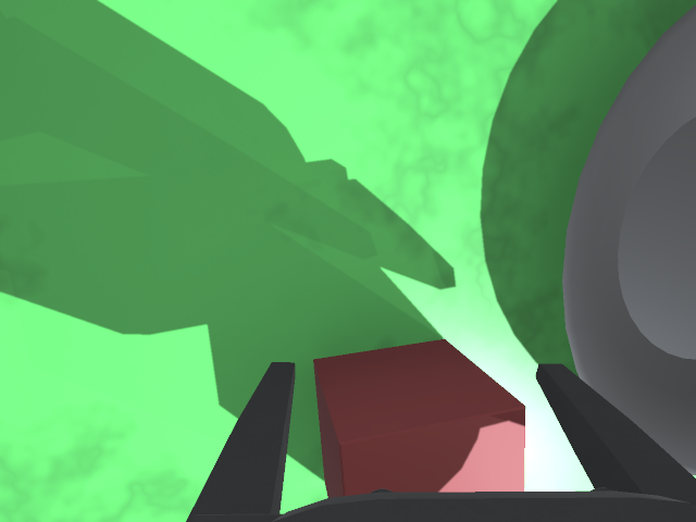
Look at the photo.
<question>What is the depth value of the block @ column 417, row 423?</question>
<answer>9.7 cm.</answer>
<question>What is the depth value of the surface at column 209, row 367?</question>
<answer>13.0 cm.</answer>
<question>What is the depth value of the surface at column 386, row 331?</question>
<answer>14.0 cm.</answer>
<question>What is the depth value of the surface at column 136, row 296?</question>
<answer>12.2 cm.</answer>
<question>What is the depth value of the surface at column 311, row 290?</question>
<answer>13.2 cm.</answer>
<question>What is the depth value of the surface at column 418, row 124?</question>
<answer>13.0 cm.</answer>
